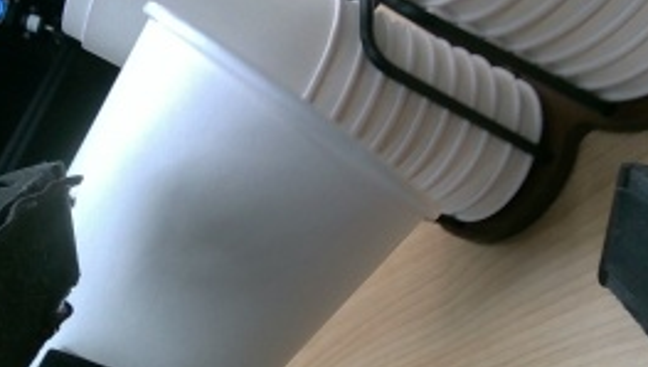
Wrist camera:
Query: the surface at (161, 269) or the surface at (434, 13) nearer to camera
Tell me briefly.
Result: The surface at (161, 269) is nearer the lens.
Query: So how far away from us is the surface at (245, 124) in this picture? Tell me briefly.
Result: Somewhere near 0.101 metres.
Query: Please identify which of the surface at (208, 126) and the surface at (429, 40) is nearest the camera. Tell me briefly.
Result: The surface at (208, 126), it seems.
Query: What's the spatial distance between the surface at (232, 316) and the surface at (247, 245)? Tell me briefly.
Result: Best guess: 0.018 metres.
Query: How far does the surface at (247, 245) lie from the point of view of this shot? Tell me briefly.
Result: About 0.111 metres from the camera.
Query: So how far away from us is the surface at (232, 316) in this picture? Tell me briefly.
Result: Its depth is about 0.117 metres.
